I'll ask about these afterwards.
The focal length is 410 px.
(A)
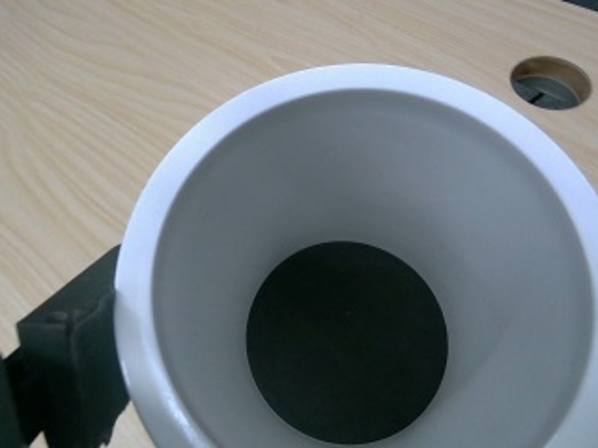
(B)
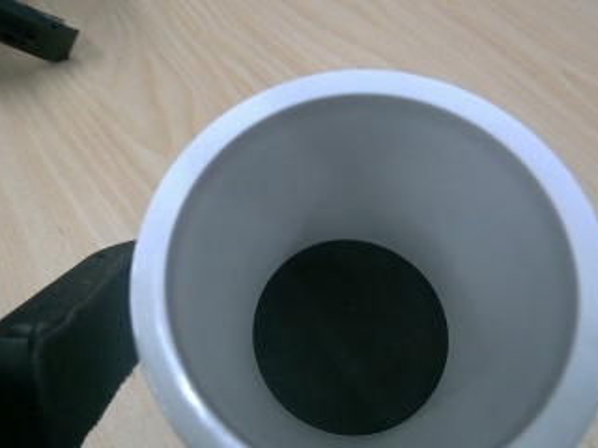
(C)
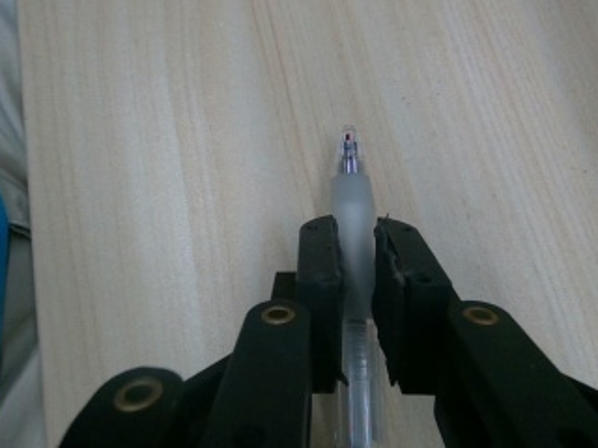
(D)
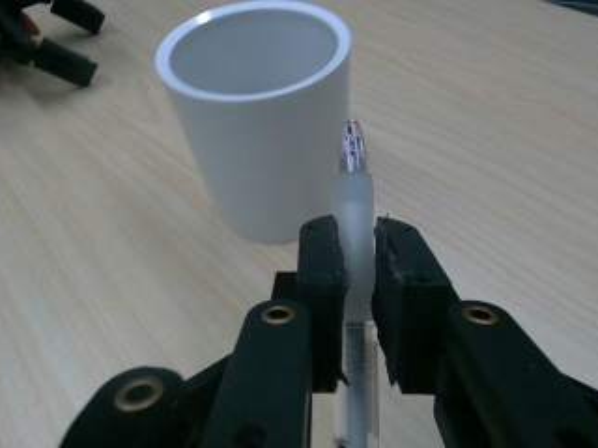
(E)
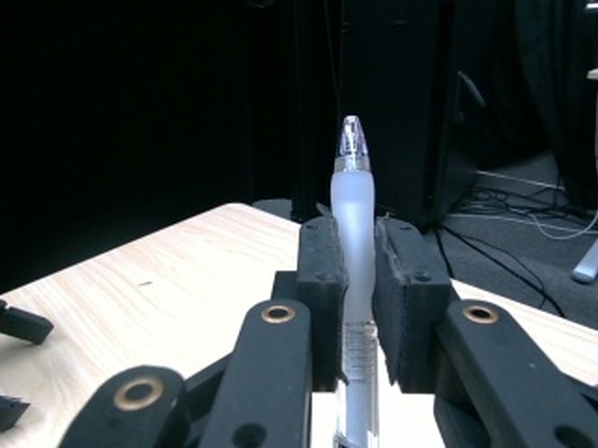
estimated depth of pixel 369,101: 163.7 centimetres
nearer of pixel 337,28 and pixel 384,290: pixel 384,290
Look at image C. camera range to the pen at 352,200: 9.4 centimetres
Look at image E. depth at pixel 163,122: 115.9 centimetres
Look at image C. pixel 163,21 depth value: 13.3 centimetres
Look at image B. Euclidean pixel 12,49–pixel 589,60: 32.1 centimetres
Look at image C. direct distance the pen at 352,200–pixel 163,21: 9.1 centimetres
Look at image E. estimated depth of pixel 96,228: 107.2 centimetres
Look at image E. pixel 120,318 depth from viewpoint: 41.8 centimetres
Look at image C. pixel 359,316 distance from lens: 9.4 centimetres
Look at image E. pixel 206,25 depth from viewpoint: 120.1 centimetres
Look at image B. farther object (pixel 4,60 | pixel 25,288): pixel 4,60
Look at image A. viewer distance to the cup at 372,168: 10.2 centimetres
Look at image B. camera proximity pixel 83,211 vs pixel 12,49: pixel 83,211
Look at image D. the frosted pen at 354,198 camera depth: 9.6 centimetres
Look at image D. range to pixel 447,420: 7.0 centimetres
